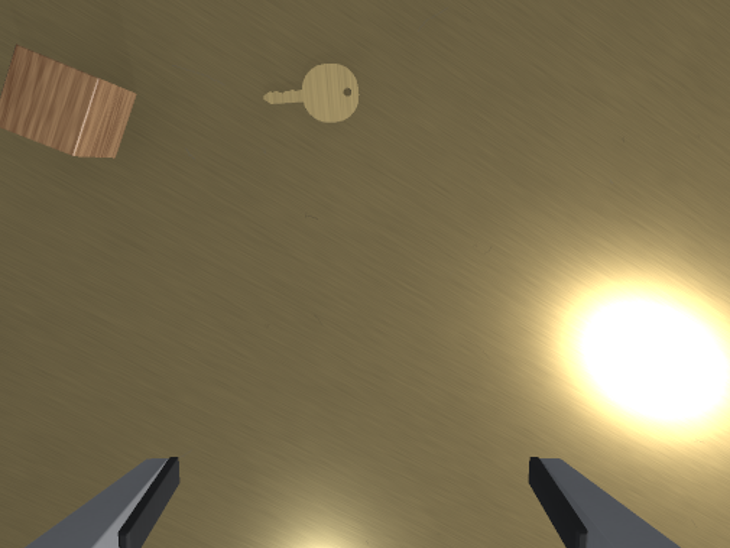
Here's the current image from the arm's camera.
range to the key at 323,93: 10.7 in
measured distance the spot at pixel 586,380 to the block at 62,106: 11.4 in
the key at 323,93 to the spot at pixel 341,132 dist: 0.8 in
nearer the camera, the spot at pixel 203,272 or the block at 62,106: the block at 62,106
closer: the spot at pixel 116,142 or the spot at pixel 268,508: the spot at pixel 116,142
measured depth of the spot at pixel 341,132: 11.0 in
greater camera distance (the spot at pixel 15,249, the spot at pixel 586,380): the spot at pixel 586,380
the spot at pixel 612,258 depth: 12.0 in
